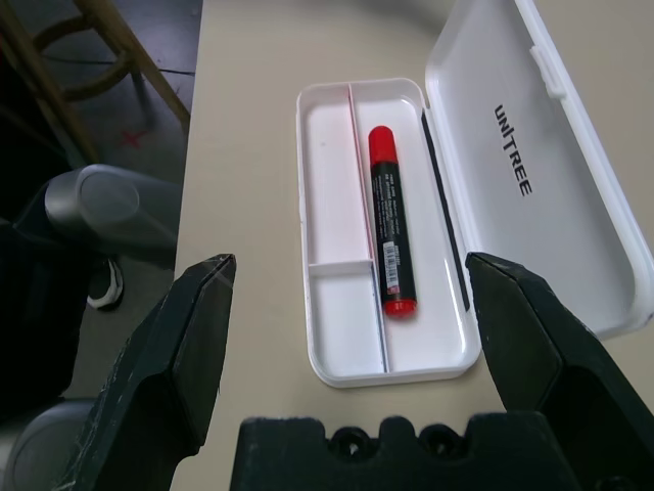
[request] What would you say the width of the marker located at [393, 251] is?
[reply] Maybe 1.7 cm.
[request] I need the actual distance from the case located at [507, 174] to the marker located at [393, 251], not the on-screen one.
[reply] My estimate is 6.8 cm.
